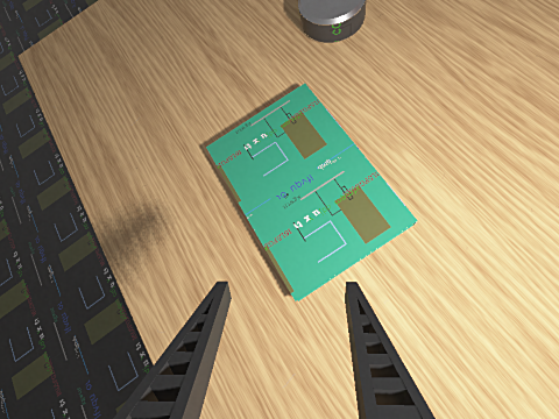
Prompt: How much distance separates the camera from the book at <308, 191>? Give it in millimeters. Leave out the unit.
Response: 308

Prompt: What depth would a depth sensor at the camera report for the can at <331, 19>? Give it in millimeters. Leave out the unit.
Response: 345

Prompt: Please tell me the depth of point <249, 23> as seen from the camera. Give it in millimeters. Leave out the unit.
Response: 422

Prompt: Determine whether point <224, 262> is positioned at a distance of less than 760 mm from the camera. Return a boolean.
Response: True

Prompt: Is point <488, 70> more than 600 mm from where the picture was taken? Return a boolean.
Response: False

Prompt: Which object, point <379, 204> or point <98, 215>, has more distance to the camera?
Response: point <98, 215>

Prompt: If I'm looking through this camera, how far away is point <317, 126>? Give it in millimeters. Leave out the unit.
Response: 328

